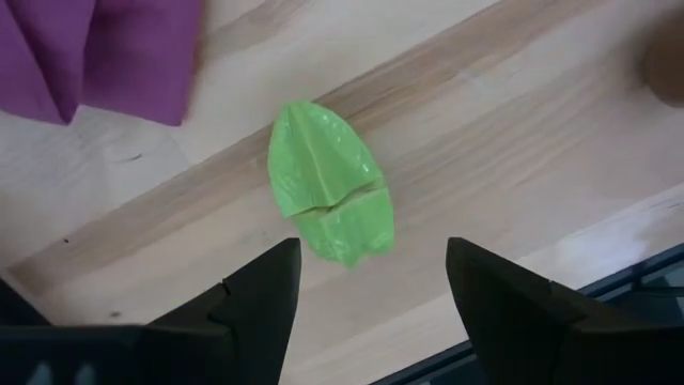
- Report fingertip-to-light green leafy toy range. Use a full sentence.
- The distance from the fingertips to the light green leafy toy is 4.1 cm.
